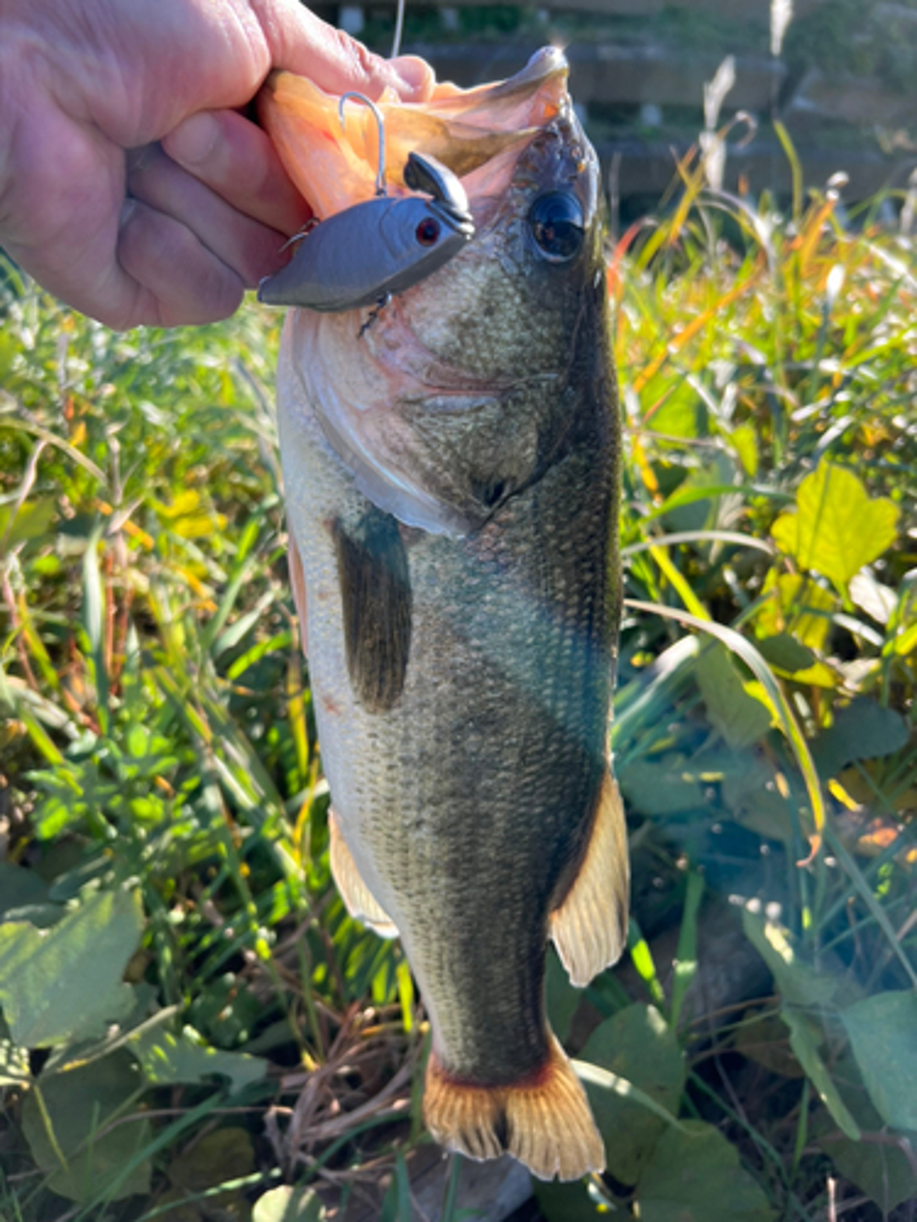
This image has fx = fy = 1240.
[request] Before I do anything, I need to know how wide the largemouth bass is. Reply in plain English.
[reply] The real-world width of the largemouth bass is close to 9.7cm.
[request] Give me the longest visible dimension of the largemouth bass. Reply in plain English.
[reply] The physical length of the largemouth bass comes to roughly 32.8cm.
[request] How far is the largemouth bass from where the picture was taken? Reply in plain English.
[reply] The z-distance from the camera to the largemouth bass is 38.1cm.
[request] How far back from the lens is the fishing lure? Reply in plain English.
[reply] Along the camera's viewing axis, the fishing lure is 32.9cm out.
